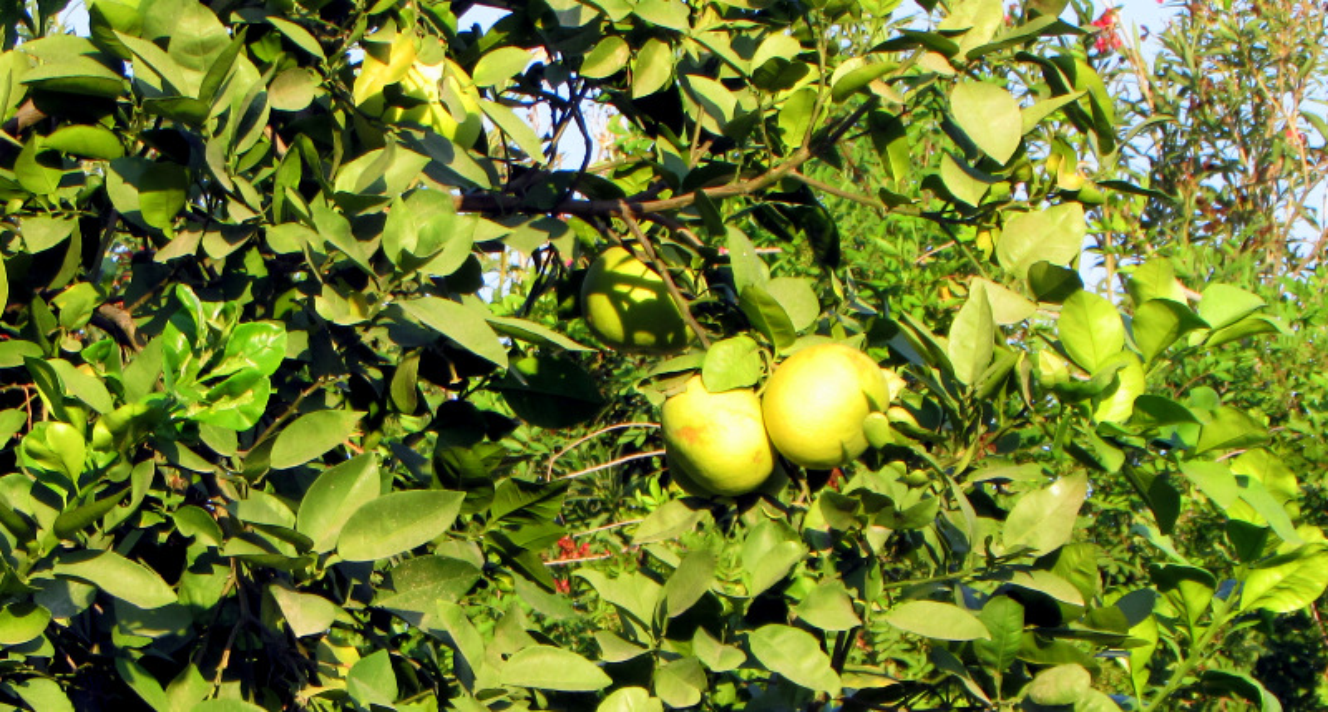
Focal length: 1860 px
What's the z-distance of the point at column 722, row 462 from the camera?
roughly 140.3 cm

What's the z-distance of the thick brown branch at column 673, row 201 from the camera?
roughly 145.8 cm

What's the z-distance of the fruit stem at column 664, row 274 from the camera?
roughly 141.8 cm

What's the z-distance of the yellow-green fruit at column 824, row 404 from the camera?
roughly 134.9 cm

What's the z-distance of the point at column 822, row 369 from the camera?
roughly 136.3 cm

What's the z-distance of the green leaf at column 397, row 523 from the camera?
roughly 128.3 cm

